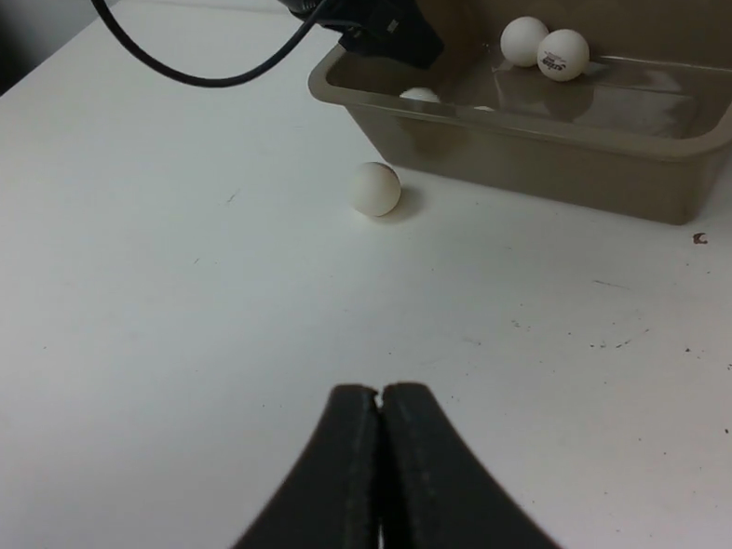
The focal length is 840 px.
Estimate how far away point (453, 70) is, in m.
0.74
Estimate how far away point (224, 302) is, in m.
0.61
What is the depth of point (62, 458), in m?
0.55
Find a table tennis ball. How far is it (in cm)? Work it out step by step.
Location: (524, 33)
Opposite edges: (512, 63), (532, 16)
Size in pixels = sqrt((532 - 512)**2 + (63 - 16)**2) = 51 px
Actual size ~ 4.1 cm
Depth = focal length * actual size / size in pixels = 840 * 4.1 / 51 = 67.5 cm
